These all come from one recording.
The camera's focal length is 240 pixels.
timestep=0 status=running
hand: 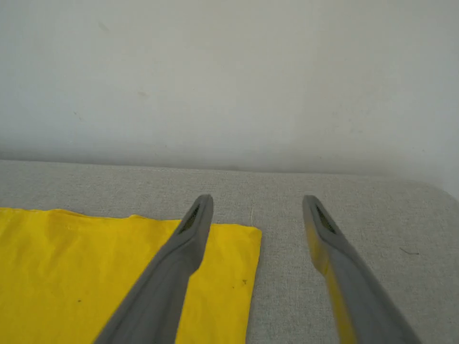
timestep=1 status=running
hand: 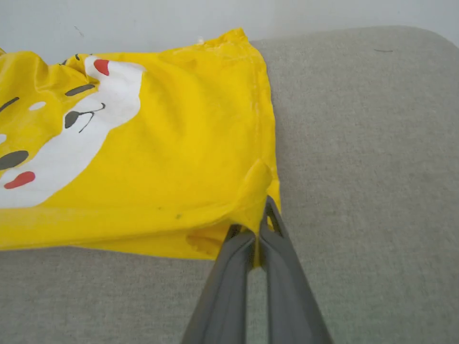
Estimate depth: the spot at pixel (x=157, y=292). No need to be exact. 6 inches
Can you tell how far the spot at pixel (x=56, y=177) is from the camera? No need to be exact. 8 inches
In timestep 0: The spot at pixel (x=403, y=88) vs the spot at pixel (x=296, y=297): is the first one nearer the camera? no
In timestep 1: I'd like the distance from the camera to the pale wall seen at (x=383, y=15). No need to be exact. 14 inches
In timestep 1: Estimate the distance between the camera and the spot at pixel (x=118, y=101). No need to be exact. 9 inches
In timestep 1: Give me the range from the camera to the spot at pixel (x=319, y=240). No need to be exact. 6 inches
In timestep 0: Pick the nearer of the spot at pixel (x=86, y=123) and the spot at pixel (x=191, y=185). the spot at pixel (x=191, y=185)
